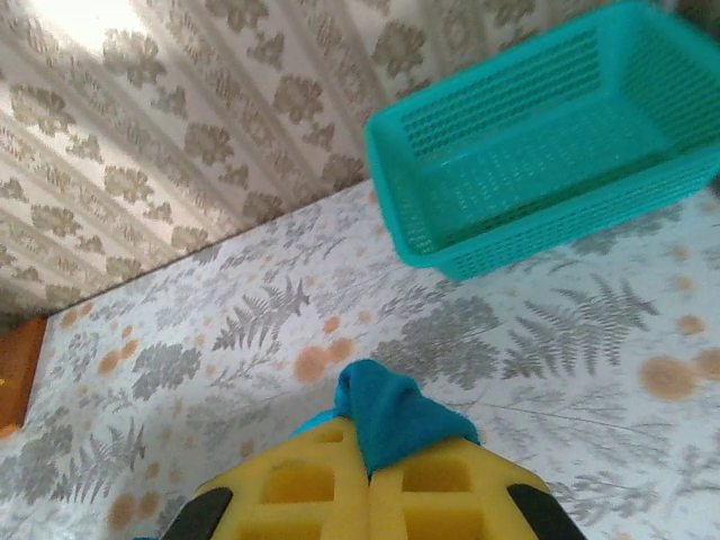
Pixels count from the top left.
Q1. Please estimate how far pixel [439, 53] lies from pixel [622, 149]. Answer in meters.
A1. 0.248 m

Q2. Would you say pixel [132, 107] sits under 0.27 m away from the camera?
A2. no

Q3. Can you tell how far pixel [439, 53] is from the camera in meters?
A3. 0.545 m

